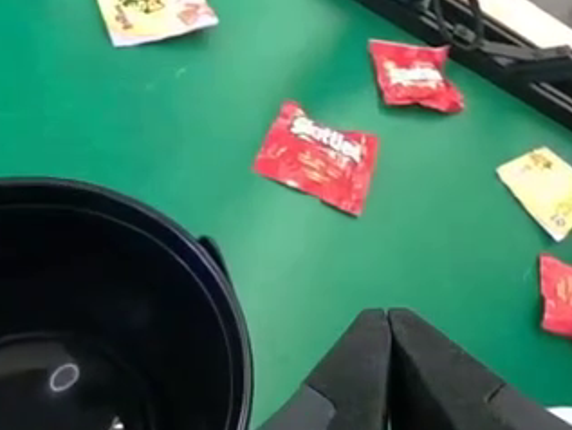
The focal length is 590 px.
### If the red candy packet at [316, 158] is towed to the right on screen, is it being pulled toward the yellow candy packet at [540, 177]? Answer in JSON.
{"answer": "yes"}

### Explaining to a person looking back at the camera: is the yellow candy packet at [540, 177] on their right or left relative to the red candy packet at [316, 158]? Answer in JSON.
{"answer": "left"}

### In the picture, is moving to the black bucket at [15, 320] from the centre a move away from or towards the right edge? Answer in JSON.
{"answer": "away from"}

